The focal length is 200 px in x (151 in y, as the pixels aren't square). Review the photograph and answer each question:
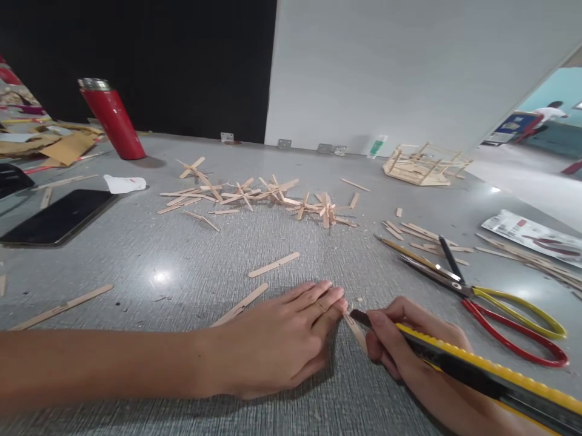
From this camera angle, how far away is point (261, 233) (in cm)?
34.6

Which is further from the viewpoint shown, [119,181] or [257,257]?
[119,181]

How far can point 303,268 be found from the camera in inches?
11.76

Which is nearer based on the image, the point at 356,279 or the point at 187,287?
the point at 187,287

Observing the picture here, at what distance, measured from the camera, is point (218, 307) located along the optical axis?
0.232 m

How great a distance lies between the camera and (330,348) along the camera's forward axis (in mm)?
218

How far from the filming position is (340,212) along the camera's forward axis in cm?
44.0

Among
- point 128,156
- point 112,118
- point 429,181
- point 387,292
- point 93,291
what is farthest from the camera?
point 429,181

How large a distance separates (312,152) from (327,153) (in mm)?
58

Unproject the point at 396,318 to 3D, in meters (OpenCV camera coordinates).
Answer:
(0.104, 0.133, 0.207)

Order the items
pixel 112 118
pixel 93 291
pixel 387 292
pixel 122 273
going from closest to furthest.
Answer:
pixel 93 291 < pixel 122 273 < pixel 387 292 < pixel 112 118

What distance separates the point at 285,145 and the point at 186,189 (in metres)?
0.476

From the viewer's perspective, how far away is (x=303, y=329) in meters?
0.188

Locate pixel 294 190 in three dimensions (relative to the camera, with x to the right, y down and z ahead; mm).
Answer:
(8, -93, 492)

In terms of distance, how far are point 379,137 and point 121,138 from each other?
0.779 meters

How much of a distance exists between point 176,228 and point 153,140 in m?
0.544

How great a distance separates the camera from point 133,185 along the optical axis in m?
0.382

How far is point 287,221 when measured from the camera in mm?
384

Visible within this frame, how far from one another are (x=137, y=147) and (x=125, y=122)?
7.7cm

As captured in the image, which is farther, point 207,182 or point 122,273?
point 207,182

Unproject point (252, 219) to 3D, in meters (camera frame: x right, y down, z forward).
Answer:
(-0.076, 0.003, 0.375)

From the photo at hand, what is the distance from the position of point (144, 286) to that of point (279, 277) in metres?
0.174

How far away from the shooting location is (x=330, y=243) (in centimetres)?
35.2
